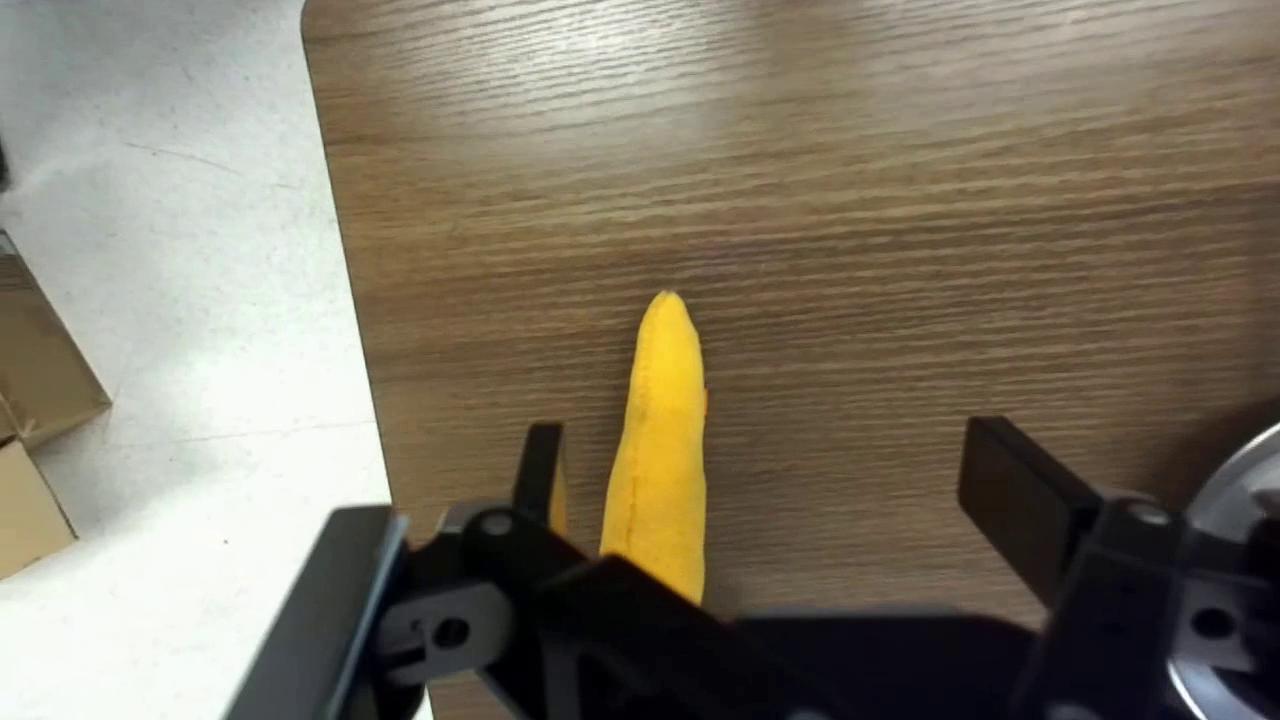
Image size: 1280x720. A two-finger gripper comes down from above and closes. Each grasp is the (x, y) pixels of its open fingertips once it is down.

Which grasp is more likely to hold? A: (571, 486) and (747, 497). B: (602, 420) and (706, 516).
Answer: A

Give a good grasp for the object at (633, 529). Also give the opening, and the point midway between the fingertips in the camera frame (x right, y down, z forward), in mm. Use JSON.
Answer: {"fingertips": [[558, 438], [766, 461]], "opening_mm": 62, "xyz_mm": [6, 26, 219]}

